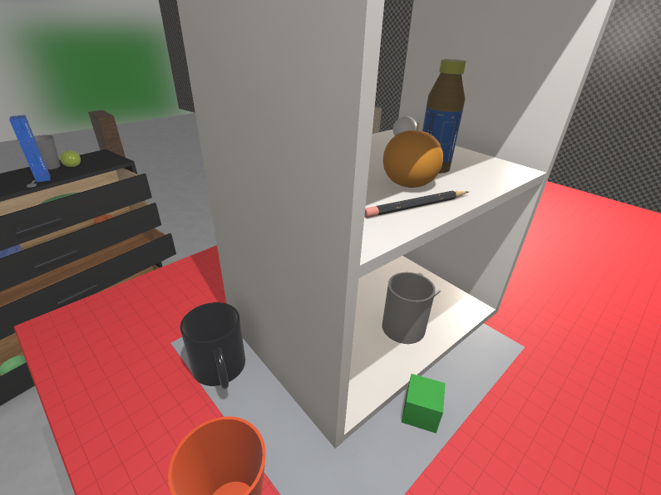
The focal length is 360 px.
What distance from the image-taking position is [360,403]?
48.6cm

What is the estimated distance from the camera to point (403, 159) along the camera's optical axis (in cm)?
41.1

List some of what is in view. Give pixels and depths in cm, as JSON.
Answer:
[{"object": "mug", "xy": [406, 312], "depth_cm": 54.2}, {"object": "pencil", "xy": [411, 203], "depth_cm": 39.6}, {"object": "block", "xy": [424, 403], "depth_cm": 45.4}]

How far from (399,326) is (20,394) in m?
1.453

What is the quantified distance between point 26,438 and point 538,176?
62.12 inches

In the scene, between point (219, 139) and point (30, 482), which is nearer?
point (219, 139)

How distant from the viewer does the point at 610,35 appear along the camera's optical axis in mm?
2112

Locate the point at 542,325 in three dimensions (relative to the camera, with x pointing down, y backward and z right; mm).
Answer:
(138, -642, 375)

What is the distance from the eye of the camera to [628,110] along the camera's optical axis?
2203 millimetres

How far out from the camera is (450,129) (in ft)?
1.518

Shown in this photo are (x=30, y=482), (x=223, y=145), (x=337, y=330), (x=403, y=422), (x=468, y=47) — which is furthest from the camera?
(x=30, y=482)

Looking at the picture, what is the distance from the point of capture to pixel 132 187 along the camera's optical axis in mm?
1412

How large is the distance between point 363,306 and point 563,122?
1.319 feet

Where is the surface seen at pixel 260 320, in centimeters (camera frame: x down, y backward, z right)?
(10.0, -50.0, -9.6)

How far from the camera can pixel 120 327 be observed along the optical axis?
0.606m

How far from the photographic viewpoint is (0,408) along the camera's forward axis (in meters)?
1.236

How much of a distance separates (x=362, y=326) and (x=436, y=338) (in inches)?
4.69

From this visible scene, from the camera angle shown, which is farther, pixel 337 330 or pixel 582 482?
pixel 582 482
